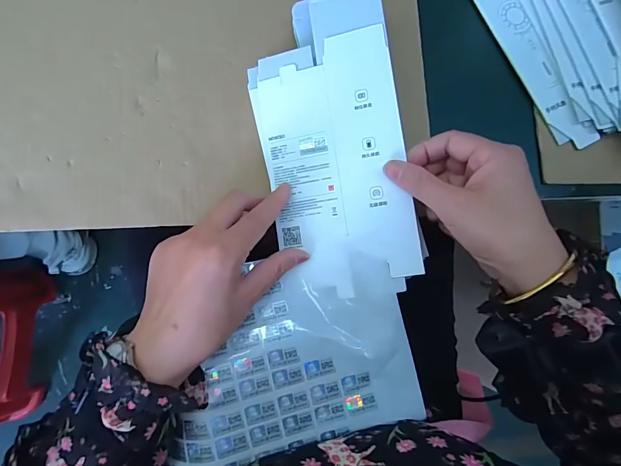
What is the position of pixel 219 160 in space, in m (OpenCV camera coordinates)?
(-0.089, -0.071, 0.346)

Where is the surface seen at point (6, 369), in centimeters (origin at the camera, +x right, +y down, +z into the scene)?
(-71.5, 31.9, 83.1)

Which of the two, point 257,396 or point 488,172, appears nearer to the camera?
point 488,172

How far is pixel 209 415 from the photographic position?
28.5cm

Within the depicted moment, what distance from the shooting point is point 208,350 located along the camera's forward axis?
258mm

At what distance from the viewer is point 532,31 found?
1.298ft

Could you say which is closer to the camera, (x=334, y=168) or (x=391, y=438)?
(x=391, y=438)

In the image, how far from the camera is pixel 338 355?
30.3 centimetres

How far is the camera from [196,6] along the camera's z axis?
0.35 metres

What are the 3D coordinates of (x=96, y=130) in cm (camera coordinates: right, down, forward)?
(-20.2, -9.7, 33.1)

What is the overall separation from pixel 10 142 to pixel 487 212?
41.0cm

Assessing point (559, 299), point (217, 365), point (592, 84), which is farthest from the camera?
point (592, 84)

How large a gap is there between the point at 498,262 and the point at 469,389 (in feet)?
1.11

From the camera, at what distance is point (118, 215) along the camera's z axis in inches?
12.79

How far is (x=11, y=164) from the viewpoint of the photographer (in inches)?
12.56

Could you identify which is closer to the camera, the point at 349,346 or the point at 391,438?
the point at 391,438

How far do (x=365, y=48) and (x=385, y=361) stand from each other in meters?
0.27

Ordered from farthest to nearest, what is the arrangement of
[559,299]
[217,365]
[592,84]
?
[592,84], [217,365], [559,299]

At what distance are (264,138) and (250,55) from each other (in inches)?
3.74

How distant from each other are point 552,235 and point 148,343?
0.942 ft

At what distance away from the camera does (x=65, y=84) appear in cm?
33.0

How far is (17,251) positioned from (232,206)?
32.89 inches

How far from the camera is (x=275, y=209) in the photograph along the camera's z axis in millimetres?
302
